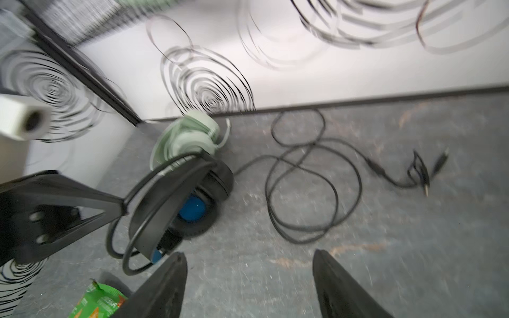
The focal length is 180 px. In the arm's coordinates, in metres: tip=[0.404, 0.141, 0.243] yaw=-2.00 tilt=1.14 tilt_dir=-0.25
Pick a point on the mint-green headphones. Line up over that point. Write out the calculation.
Mint-green headphones: pixel (191, 134)
Going straight down, the gripper lands at: (301, 285)
Error right in the image ≈ -0.187 m
Error up in the image ≈ 0.272 m
Image right, in the arm's axes = (cos(yaw), sin(yaw)) = (cos(-2.00), sin(-2.00)) = (-0.416, -0.909)
Image up, in the arm's axes = (-sin(yaw), cos(yaw)) = (0.909, -0.416)
Move = error right × image right + error up × image up = -0.187 × (-0.416, -0.909) + 0.272 × (0.909, -0.416) = (0.325, 0.057) m
New position = tip + move = (0.404, 0.141) + (0.325, 0.057) = (0.729, 0.198) m
Length of the move = √(0.325² + 0.057²) = 0.330 m
Lined up already (within 0.02 m)? 0.330 ≥ 0.02, so no
